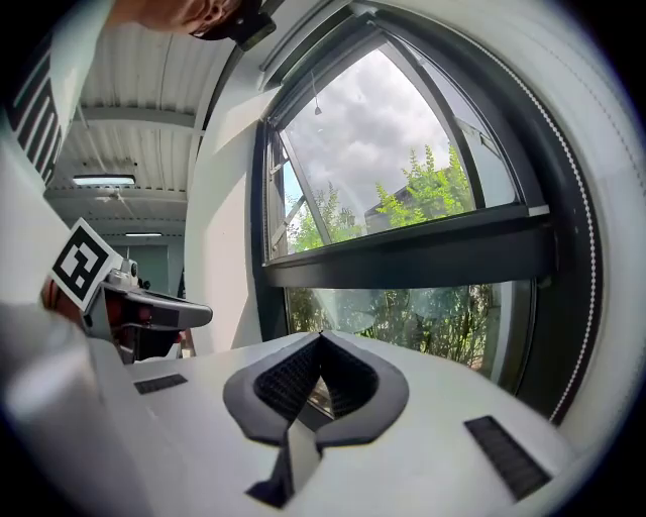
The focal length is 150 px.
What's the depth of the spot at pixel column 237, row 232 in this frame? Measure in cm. 52.7
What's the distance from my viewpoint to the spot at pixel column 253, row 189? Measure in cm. 58.2
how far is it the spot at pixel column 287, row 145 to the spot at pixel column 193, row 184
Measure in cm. 48.1
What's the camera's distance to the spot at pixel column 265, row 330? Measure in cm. 54.7
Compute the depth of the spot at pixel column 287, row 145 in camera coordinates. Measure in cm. 66.8
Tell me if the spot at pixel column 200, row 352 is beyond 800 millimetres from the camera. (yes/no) no
